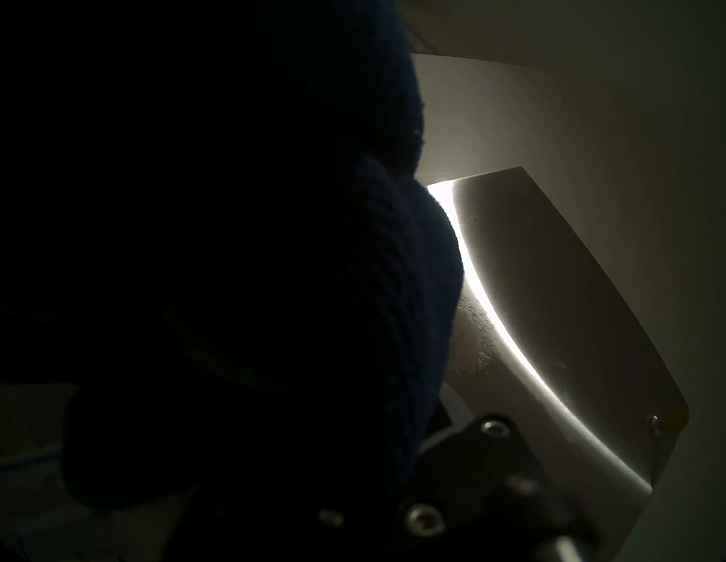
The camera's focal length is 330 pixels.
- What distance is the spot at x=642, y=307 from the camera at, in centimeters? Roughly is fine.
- about 35 centimeters
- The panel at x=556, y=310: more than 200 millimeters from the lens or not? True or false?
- true
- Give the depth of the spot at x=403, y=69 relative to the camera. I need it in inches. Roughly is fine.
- about 2 inches
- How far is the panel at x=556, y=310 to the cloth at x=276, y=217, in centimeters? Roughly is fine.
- about 26 centimeters
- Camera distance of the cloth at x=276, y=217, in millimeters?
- about 55 millimeters
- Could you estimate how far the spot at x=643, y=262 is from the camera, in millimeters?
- about 404 millimeters
